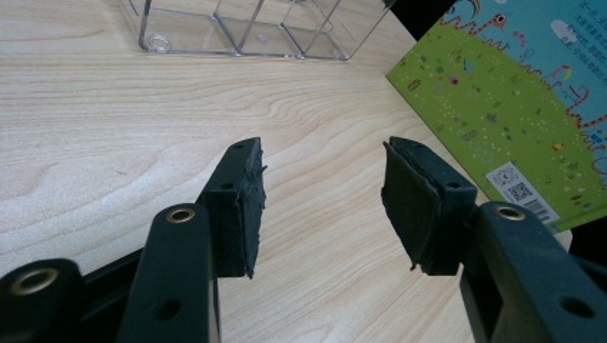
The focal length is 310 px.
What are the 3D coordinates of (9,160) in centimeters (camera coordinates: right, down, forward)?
(-13.1, -0.5, 13.8)

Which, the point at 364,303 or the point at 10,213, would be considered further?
the point at 364,303

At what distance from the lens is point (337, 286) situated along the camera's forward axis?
0.193 meters

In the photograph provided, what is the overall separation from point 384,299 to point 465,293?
0.142 meters

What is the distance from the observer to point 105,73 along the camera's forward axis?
187 millimetres

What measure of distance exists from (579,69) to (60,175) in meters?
0.411

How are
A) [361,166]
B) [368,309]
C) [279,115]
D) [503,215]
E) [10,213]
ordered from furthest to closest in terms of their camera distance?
[361,166] > [279,115] > [368,309] > [10,213] > [503,215]

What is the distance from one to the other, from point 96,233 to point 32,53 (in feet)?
0.366

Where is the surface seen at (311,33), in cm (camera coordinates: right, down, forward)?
(0.9, -15.8, 35.4)

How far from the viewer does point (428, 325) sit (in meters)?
0.216

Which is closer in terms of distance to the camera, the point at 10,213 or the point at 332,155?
the point at 10,213

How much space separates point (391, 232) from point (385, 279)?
0.043 meters

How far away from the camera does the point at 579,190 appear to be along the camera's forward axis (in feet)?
1.035

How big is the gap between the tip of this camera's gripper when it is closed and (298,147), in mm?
136

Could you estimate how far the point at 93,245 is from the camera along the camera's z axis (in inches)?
5.41

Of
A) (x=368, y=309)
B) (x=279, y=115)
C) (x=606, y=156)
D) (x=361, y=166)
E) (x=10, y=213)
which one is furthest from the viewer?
(x=606, y=156)

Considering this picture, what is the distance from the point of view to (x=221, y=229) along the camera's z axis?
78 mm

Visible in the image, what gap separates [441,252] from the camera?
0.265ft

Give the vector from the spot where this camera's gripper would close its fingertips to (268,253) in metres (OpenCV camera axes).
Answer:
(-0.025, 0.052, 0.072)

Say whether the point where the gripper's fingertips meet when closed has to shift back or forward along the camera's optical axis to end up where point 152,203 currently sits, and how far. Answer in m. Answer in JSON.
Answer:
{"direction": "forward", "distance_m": 0.053}

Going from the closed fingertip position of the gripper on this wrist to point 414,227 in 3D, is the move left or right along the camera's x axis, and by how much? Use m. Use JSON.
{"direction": "right", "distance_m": 0.027}

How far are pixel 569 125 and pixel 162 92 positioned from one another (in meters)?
0.370

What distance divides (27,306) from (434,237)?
0.274ft

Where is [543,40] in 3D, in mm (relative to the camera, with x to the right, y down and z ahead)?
(233, -128, 299)

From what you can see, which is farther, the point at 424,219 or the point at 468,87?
the point at 468,87

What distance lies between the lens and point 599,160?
0.299 metres

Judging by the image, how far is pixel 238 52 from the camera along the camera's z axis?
0.262 m
